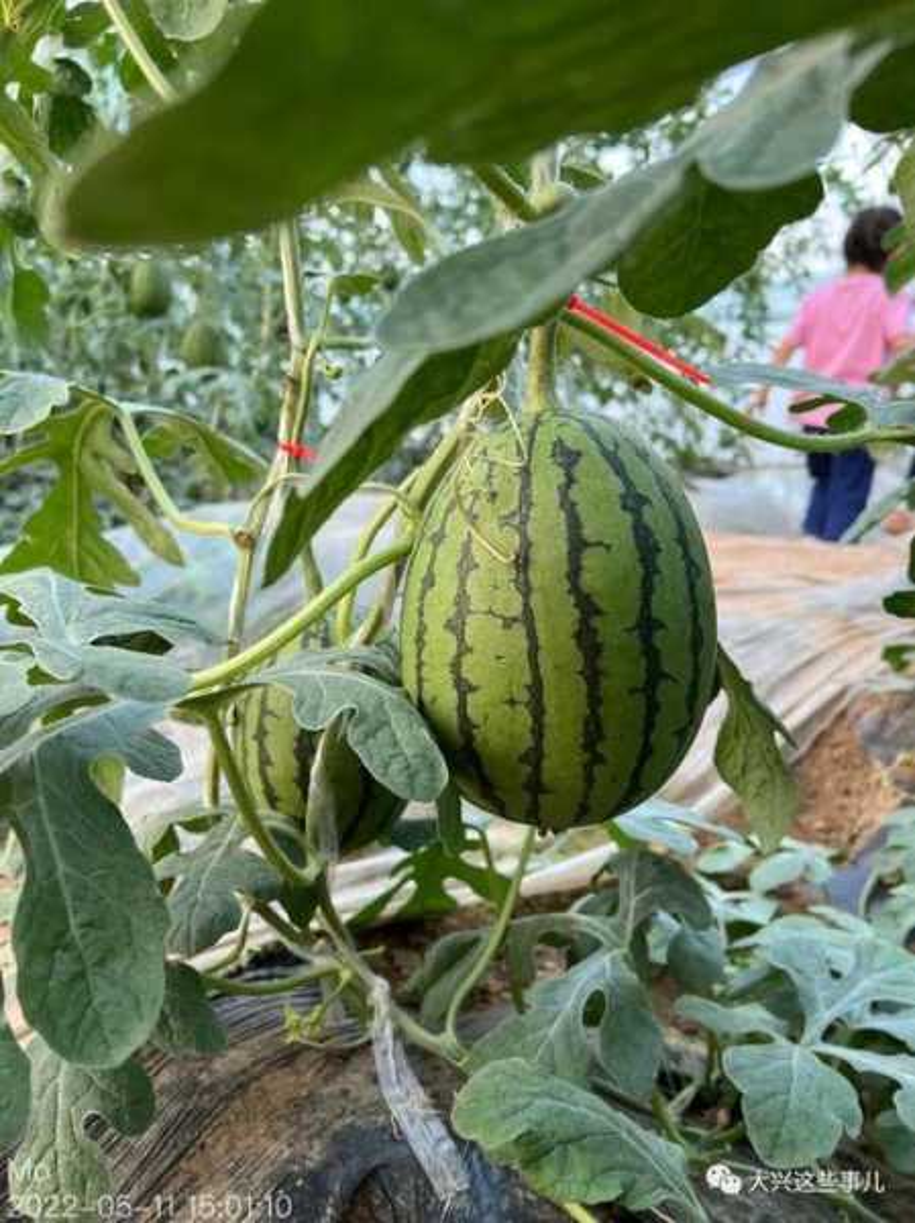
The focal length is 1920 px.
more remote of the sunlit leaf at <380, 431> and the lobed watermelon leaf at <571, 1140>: The lobed watermelon leaf
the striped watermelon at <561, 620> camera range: 88.6 cm
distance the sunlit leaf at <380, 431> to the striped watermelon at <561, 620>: 26.4 cm
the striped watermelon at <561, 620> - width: 14.5 cm
